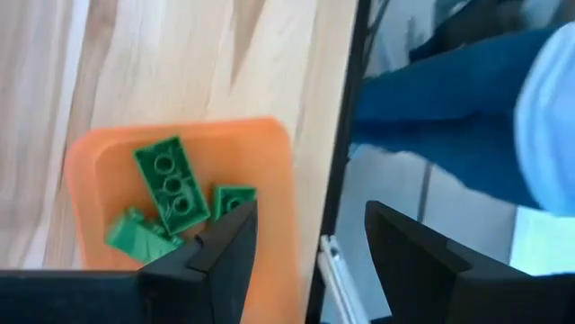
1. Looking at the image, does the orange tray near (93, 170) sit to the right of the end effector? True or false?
False
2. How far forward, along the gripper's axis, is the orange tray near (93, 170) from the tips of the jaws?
87 mm
